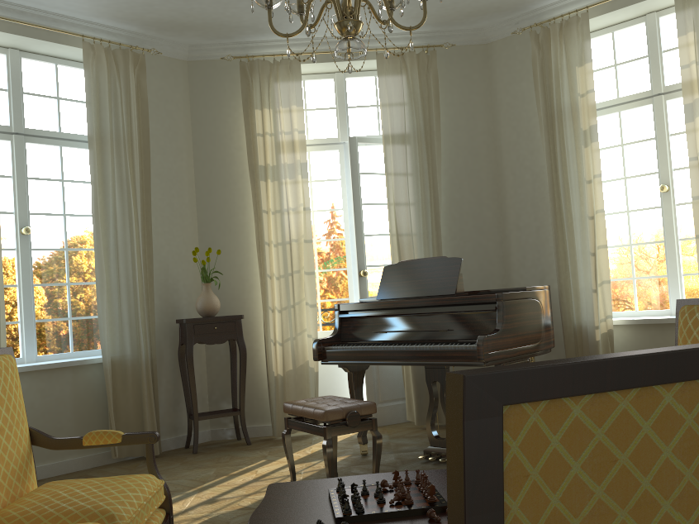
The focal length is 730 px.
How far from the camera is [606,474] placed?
892 mm

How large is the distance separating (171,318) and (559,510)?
592 centimetres

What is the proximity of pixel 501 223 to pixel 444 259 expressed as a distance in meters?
1.94

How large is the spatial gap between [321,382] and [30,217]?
9.61 ft

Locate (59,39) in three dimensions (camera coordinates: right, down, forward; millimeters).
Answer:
(-2335, -1791, 6001)

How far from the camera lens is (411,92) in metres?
6.68

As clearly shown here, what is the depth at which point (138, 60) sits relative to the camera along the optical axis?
20.5 feet

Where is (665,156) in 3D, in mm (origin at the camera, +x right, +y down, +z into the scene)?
(2616, -872, 5990)

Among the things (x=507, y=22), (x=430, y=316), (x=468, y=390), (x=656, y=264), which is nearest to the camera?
(x=468, y=390)

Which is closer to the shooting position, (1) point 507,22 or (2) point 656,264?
(2) point 656,264

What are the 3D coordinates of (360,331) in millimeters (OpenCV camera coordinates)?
(83, 512, 5366)

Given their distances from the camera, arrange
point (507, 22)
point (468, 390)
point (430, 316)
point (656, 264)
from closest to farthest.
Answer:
1. point (468, 390)
2. point (430, 316)
3. point (656, 264)
4. point (507, 22)

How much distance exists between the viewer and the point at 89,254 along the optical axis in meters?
6.36

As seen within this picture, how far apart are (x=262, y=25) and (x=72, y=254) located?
254 cm

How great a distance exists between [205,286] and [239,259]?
1.66 feet

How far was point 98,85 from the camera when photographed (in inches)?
237

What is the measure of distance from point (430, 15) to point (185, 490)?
4347mm

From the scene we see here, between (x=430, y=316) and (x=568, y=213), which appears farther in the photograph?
(x=568, y=213)

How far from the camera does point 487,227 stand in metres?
6.78

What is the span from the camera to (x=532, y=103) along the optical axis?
257 inches

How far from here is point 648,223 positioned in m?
6.13

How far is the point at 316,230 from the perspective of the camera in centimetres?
710
